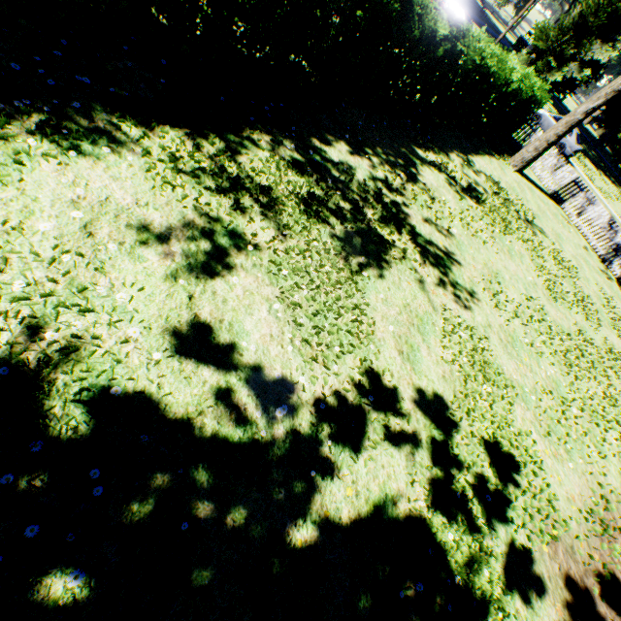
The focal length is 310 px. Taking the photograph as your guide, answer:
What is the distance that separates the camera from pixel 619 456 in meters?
7.17

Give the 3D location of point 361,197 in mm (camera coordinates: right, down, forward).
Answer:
(1047, -2322, 6379)

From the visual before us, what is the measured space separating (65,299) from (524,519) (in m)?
6.67

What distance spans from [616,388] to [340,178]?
32.8 ft

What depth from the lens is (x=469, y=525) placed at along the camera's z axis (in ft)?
13.4

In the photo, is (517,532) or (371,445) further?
(517,532)

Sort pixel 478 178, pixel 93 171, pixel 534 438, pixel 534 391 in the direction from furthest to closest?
1. pixel 478 178
2. pixel 534 391
3. pixel 534 438
4. pixel 93 171

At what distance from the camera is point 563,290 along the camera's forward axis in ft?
34.3

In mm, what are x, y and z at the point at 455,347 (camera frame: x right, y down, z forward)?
(2717, 700, 5816)

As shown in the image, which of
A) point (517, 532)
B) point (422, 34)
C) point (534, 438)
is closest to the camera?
point (517, 532)

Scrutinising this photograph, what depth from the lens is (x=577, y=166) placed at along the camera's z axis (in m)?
27.5

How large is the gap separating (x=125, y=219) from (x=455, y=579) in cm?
570

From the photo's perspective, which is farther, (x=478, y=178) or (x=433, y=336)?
(x=478, y=178)

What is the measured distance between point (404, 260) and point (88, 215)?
513 centimetres

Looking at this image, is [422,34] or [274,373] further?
[422,34]

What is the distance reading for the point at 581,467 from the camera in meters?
6.21

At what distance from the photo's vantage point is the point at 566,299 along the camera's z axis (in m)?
10.0

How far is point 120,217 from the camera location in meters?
3.58

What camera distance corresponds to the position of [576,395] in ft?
24.6

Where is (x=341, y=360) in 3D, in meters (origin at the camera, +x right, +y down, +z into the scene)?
(0.42, 0.69, 4.30)

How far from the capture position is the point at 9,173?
3.12 metres

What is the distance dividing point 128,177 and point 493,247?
29.9ft

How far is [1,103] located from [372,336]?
5.33 m
